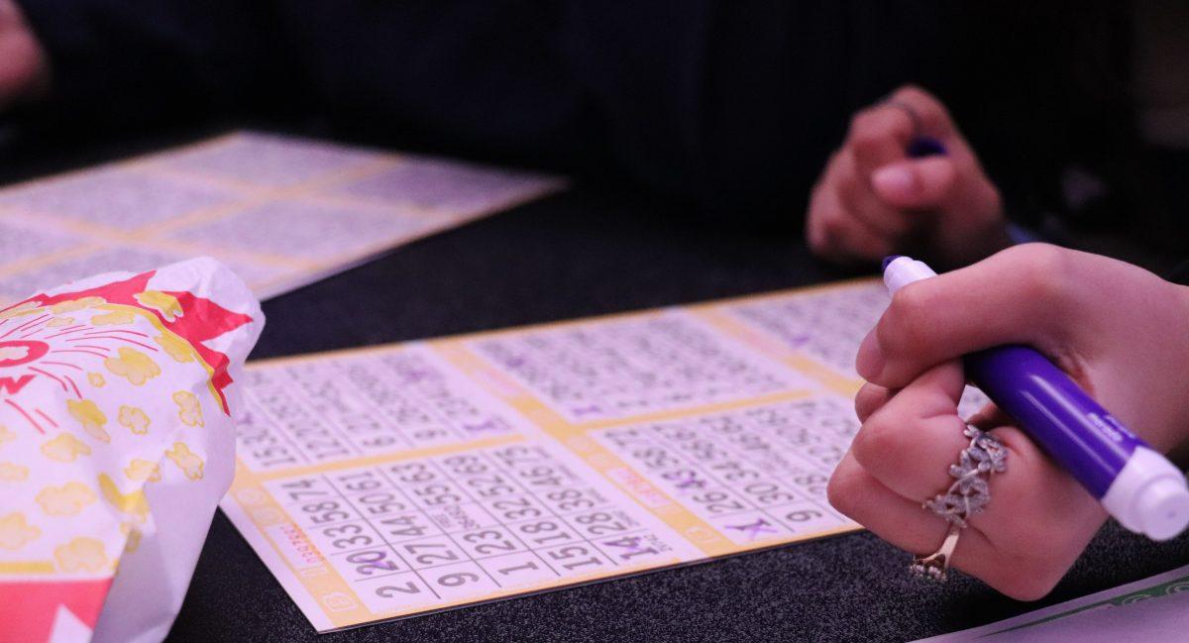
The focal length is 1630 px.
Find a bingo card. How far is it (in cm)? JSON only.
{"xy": [549, 452], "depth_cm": 53.1}
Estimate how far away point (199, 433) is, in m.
0.42
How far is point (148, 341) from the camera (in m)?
0.43
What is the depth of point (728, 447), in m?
0.54
